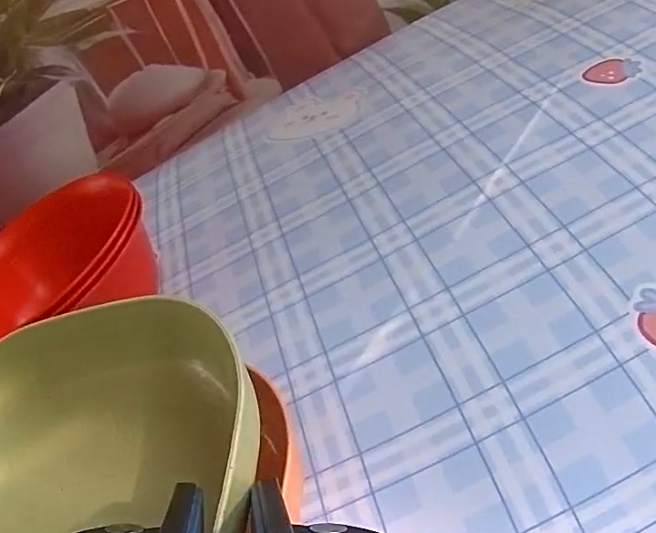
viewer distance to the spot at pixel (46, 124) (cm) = 53.6
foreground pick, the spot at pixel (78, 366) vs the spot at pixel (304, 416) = spot at pixel (78, 366)
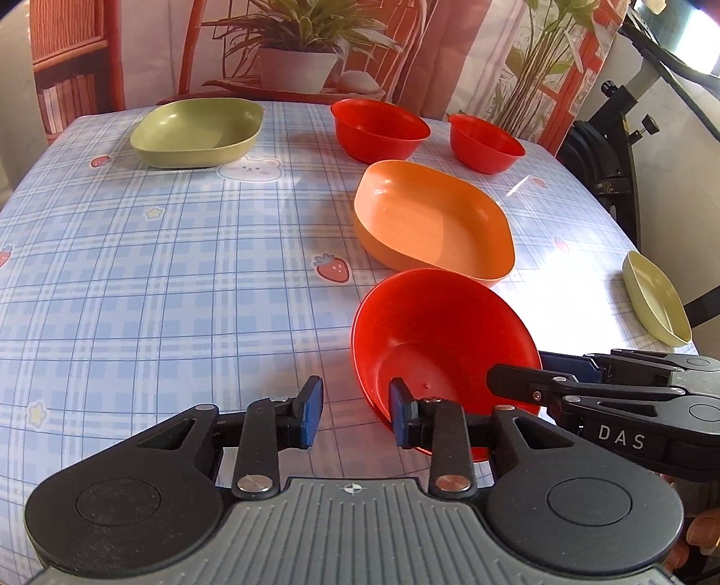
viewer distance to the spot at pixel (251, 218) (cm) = 27.4
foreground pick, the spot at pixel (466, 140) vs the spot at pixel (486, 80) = spot at pixel (466, 140)
